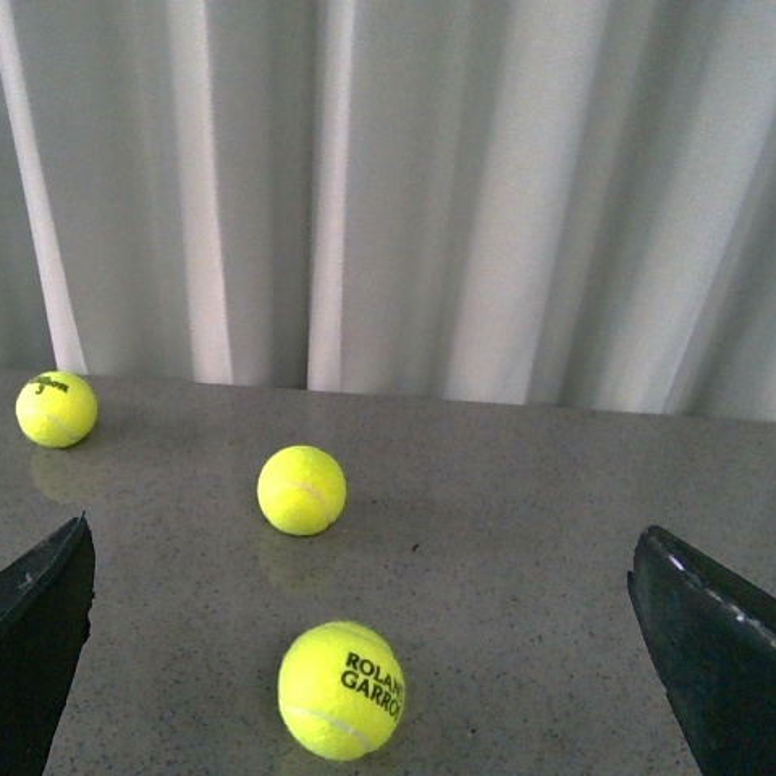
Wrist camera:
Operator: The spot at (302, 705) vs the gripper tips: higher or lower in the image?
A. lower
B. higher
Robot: A
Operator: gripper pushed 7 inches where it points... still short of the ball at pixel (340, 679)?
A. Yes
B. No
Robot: B
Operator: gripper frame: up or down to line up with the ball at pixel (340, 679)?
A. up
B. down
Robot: B
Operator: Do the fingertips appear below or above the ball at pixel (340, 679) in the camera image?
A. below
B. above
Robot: B
